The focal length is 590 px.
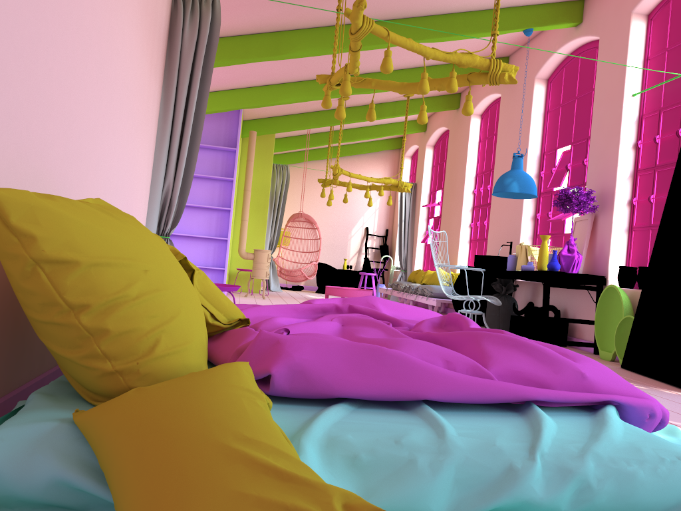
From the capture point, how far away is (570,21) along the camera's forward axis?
7054 millimetres

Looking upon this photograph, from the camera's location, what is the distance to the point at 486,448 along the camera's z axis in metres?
1.60

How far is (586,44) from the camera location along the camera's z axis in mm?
7307

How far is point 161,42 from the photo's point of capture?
14.5 ft

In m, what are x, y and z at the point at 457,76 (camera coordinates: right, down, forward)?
(1.02, -1.61, 5.12)

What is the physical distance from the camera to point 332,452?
59.4 inches

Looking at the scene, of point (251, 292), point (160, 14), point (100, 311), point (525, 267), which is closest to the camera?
point (100, 311)

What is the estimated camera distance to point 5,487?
4.39 feet

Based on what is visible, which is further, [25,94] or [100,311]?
[25,94]

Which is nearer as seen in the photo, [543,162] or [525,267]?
[525,267]

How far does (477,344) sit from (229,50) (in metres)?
5.27

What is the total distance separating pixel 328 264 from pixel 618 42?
9554mm

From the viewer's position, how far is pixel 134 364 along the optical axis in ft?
4.98

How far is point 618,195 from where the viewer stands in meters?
6.15

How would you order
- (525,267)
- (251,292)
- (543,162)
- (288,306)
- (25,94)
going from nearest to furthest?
(25,94), (288,306), (525,267), (543,162), (251,292)

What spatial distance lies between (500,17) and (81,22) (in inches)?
224

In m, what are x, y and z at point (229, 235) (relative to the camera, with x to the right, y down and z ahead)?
(-1.73, -0.42, 9.20)

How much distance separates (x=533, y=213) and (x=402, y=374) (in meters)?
6.91

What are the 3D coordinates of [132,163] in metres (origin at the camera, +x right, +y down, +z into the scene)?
(-1.32, -0.63, 3.73)

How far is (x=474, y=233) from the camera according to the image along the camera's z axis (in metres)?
10.3

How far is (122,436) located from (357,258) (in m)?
13.9

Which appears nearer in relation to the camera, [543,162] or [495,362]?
[495,362]

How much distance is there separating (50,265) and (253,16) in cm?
518
